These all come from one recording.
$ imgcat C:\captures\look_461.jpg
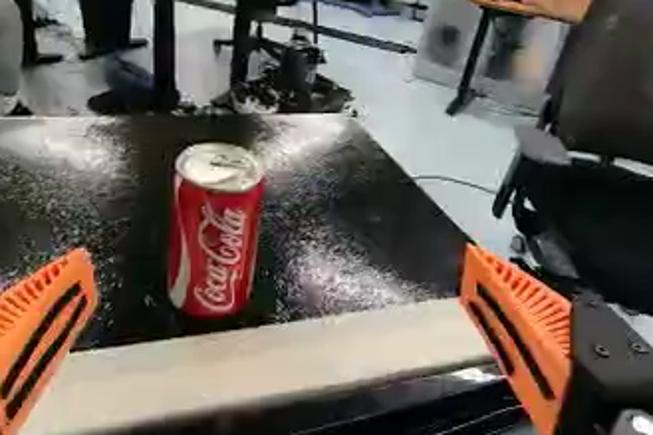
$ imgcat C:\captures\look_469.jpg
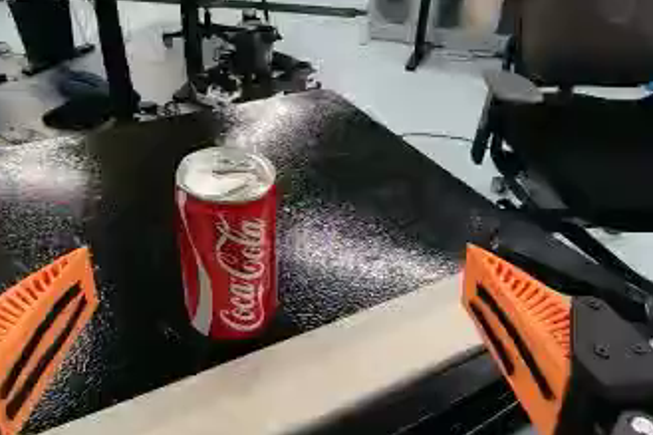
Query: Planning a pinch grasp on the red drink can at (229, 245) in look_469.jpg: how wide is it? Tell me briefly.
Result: Looks like 5.6 cm.
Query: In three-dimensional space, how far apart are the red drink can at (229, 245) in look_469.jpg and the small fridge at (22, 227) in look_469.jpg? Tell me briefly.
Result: Somewhere around 21.2 cm.
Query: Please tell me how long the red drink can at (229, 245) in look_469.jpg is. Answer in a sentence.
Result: I'd guess 11.7 cm.
